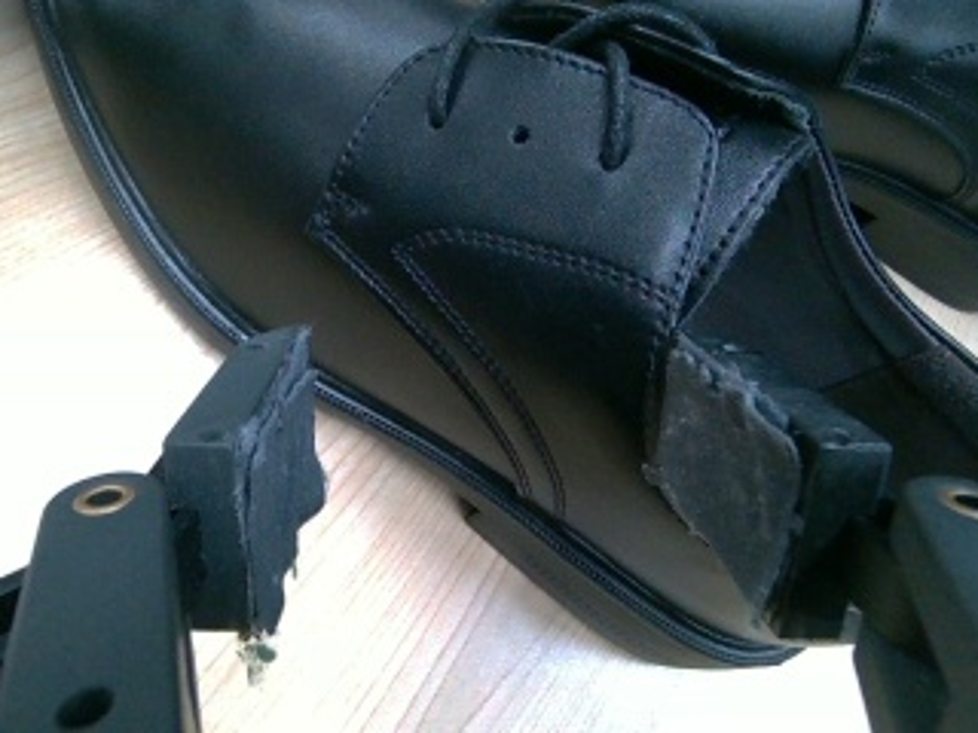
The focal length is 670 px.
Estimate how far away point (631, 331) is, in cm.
9.9
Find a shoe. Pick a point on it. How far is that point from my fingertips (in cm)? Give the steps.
Where the fingertips would meet: pixel (481, 378), depth ≈ 11.2 cm
Shoe: pixel (496, 187), depth ≈ 12.3 cm
Ahead = object depth - fingertip depth = 12.3 - 11.2 = 1.1 cm
Right of the fingertips ≈ 0.4 cm
Down from the fingertips ≈ -3.5 cm
Straight-line distance = √(ahead² + right² + down²) = √(1.1² + 0.4² + (-3.5)²) = 3.7 cm
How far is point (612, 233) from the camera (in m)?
0.116
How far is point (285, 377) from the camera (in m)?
0.090
